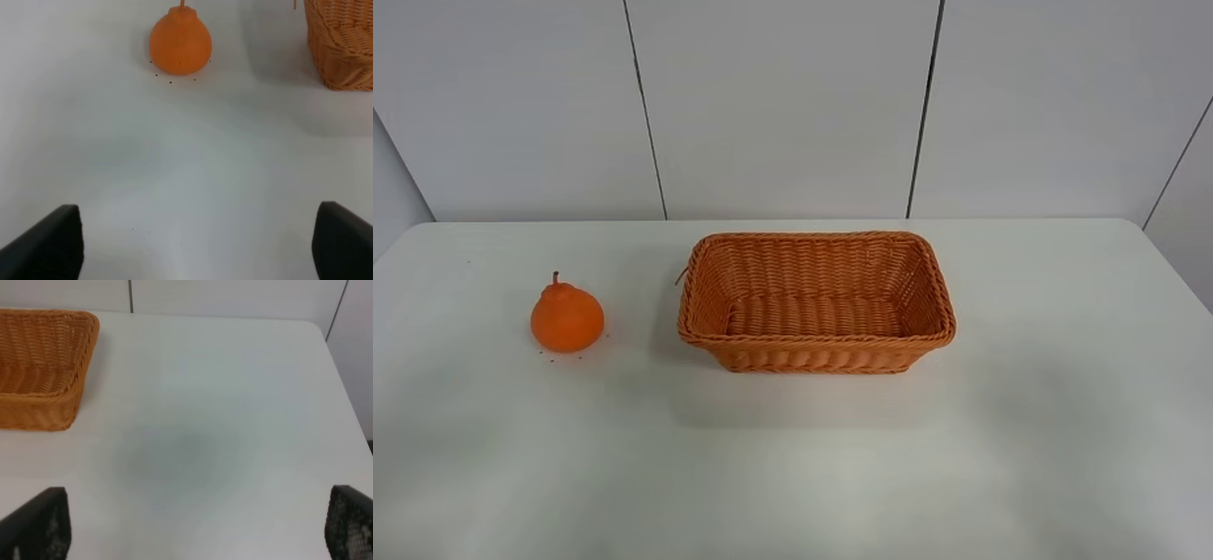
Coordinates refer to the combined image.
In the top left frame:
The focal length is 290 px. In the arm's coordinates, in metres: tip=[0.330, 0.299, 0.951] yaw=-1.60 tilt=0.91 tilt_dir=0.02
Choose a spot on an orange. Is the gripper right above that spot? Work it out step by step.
Orange: at (179, 40)
Where the gripper would land: (196, 273)
Error right in the image ≈ -0.022 m
Error up in the image ≈ 0.301 m
Image right, in the arm's axes = (cos(yaw), sin(yaw)) = (cos(-1.60), sin(-1.60)) = (-0.029, -1.000)
Image up, in the arm's axes = (-sin(yaw), cos(yaw)) = (1.000, -0.029)
Move = error right × image right + error up × image up = -0.022 × (-0.029, -1.000) + 0.301 × (1.000, -0.029) = (0.302, 0.013) m
Goal = tip + move = (0.330, 0.299) + (0.302, 0.013) = (0.632, 0.312) m
Length of the move = √(0.302² + 0.013²) = 0.302 m
Lined up (within 0.02 m)? 0.302 ≥ 0.02, so no
